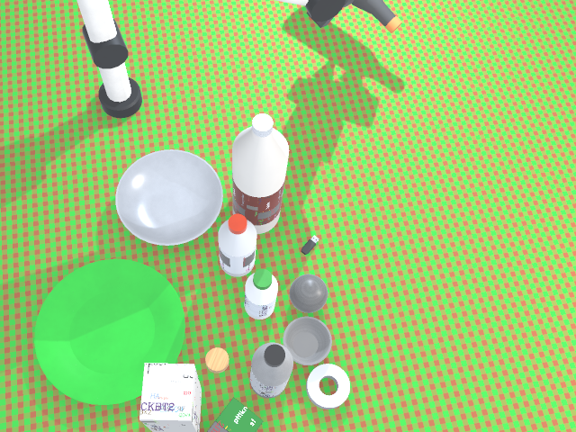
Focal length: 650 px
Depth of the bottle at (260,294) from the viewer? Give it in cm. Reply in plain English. The camera sees the bottle at (260,294) at a depth of 102cm.
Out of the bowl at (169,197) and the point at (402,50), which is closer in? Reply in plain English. Comparing how far the bowl at (169,197) and the point at (402,50) are from the camera, the nearer is the bowl at (169,197).
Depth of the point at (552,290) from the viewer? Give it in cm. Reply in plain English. The distance between the lens and the point at (552,290) is 119cm.
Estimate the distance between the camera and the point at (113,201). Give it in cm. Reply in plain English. The z-distance from the camera to the point at (113,201) is 120cm.
